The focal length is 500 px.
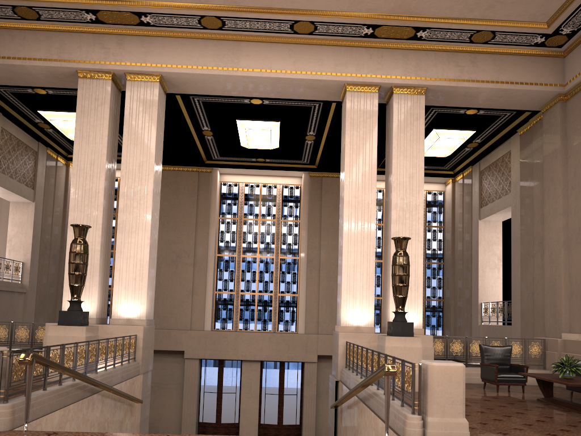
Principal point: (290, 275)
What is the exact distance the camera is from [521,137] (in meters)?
13.1

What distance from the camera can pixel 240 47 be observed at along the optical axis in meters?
10.7

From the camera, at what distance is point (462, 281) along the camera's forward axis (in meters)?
16.7

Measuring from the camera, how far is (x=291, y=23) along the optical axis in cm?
1024

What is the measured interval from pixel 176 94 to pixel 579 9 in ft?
27.9

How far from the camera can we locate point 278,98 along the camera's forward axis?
1175cm

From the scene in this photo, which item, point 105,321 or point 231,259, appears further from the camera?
point 231,259

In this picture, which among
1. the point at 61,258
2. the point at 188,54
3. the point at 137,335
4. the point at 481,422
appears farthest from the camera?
the point at 61,258

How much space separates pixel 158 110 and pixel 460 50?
264 inches

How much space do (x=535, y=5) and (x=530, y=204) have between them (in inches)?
183

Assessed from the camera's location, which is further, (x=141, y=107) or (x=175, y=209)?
(x=175, y=209)

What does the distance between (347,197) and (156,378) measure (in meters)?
10.1

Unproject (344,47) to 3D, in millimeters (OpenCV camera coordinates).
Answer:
(1160, -4931, 10817)

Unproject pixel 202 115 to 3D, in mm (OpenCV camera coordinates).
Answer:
(-2332, -4251, 13300)

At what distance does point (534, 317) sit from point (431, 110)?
567cm

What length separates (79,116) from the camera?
10.7m

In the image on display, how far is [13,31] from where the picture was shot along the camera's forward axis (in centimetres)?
1058

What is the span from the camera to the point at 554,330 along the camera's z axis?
11.0 m

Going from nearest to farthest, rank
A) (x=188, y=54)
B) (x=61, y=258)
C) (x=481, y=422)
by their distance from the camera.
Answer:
(x=481, y=422) < (x=188, y=54) < (x=61, y=258)

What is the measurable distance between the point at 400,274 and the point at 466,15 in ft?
17.7

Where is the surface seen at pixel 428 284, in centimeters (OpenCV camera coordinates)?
(498, 34, 1807)

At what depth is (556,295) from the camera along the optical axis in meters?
10.9

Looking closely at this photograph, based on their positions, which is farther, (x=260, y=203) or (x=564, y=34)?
(x=260, y=203)
